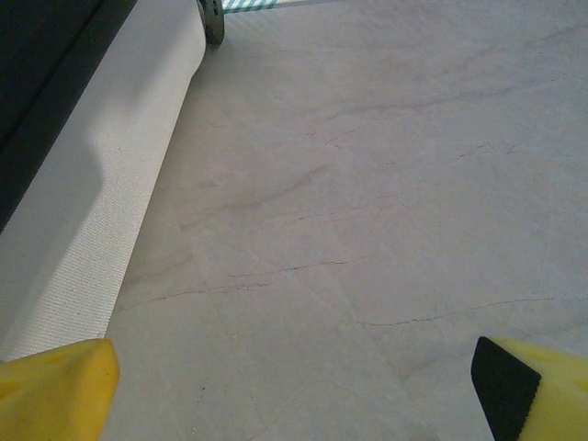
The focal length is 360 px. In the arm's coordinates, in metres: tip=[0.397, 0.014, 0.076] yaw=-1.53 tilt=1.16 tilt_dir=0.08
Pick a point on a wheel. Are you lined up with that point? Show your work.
Wheel: pixel (213, 16)
Where the gripper would land if it went straight down: (310, 414)
Error right in the picture ~ -0.070 m
Error up in the picture ~ 0.304 m
Picture right, in the arm's axes = (cos(yaw), sin(yaw)) = (cos(-1.53), sin(-1.53)) = (0.041, -0.999)
Picture up, in the arm's axes = (-sin(yaw), cos(yaw)) = (0.999, 0.041)
Move = error right * picture right + error up * picture up = -0.070 * (0.041, -0.999) + 0.304 * (0.999, 0.041) = (0.301, 0.082) m
Goal = tip + move = (0.397, 0.014) + (0.301, 0.082) = (0.698, 0.096) m
Length of the move = sqrt(0.301**2 + 0.082**2) = 0.312 m
Lined up (within 0.02 m)? 0.312 >= 0.02, so no
